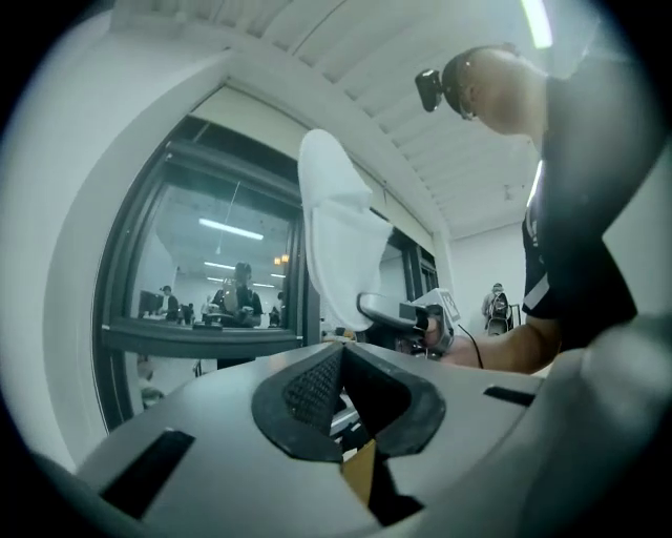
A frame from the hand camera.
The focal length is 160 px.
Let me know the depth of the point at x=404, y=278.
208.8 cm

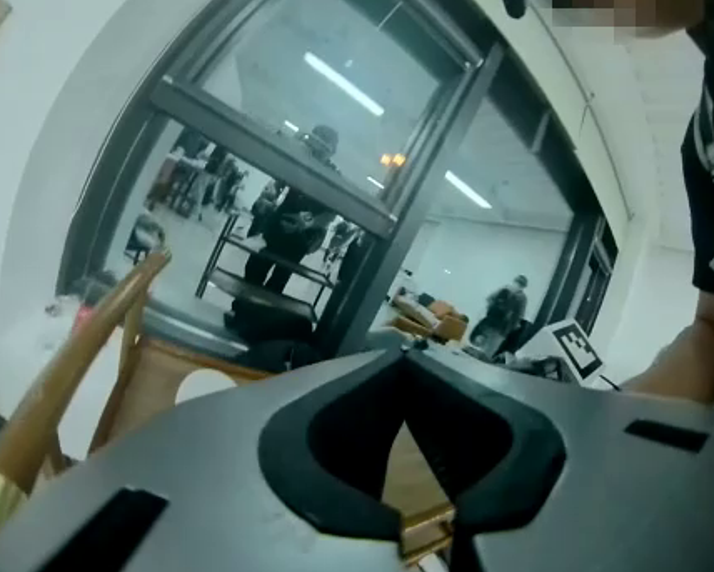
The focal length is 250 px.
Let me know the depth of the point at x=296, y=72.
67.1 cm

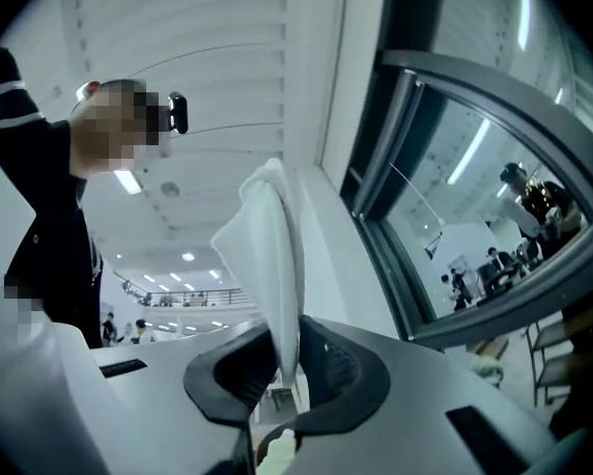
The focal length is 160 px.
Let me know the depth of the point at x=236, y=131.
128.7 cm

